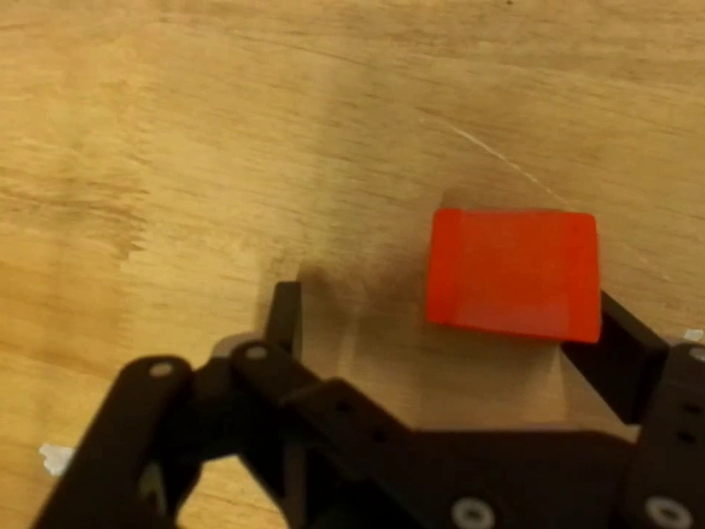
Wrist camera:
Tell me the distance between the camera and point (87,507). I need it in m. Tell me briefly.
Roughly 0.075 metres.
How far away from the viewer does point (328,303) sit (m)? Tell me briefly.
Maybe 0.176 metres.
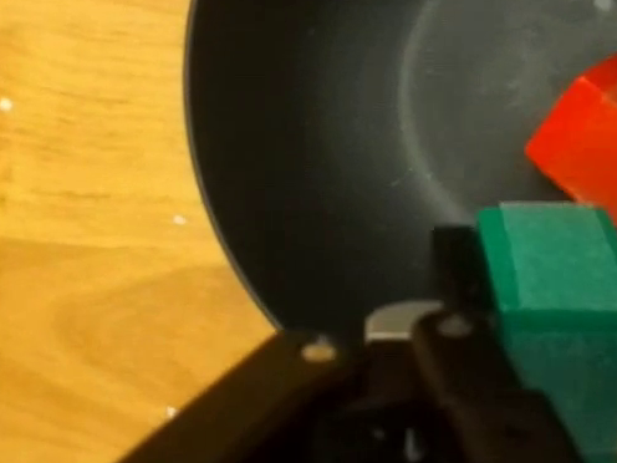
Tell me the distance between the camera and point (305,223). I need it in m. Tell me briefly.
Roughly 0.247 metres.
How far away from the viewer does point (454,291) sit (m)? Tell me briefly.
Maybe 0.139 metres.
